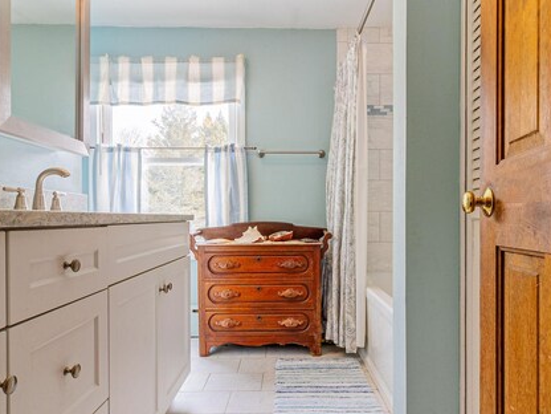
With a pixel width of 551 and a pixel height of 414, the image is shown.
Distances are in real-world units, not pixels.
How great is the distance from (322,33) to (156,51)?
50.7 inches

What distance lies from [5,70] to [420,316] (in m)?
1.64

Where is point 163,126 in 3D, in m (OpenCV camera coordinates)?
(-0.86, -0.61, 3.30)

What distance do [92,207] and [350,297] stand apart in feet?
6.59

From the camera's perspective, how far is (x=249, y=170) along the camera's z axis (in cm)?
329

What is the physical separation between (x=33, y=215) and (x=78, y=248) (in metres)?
0.22

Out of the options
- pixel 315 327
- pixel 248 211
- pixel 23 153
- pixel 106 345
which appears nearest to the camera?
pixel 106 345

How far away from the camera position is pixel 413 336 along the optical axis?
143cm

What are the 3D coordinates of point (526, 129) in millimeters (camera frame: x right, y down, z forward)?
(456, -139, 765)

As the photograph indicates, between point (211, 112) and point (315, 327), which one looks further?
point (211, 112)

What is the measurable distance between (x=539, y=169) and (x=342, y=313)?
218 centimetres

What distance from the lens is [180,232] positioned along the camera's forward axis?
2.03 metres

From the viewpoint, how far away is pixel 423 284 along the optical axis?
1.44 meters

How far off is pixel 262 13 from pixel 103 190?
174 cm

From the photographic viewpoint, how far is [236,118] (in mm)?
3277

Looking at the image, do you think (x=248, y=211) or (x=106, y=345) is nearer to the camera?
(x=106, y=345)

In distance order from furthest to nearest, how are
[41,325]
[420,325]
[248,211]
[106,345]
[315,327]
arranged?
[248,211]
[315,327]
[420,325]
[106,345]
[41,325]

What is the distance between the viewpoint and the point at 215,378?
238 centimetres

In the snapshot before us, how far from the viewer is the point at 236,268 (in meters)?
2.79

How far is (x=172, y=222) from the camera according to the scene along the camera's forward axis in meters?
1.89

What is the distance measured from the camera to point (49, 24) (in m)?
1.77

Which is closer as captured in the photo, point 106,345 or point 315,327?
point 106,345

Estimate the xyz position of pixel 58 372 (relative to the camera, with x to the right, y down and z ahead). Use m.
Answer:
(-0.47, 0.36, 0.91)
